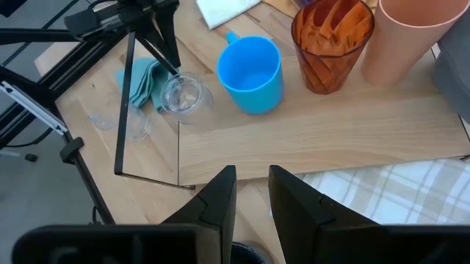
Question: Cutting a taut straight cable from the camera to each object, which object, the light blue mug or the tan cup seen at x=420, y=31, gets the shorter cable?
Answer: the tan cup

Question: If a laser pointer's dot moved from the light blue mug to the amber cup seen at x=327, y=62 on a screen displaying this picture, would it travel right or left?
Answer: right

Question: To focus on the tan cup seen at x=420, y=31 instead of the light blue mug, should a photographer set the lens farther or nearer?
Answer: nearer

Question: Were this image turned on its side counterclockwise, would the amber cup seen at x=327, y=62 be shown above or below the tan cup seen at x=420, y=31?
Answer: below

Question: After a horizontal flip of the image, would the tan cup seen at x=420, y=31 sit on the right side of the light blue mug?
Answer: no

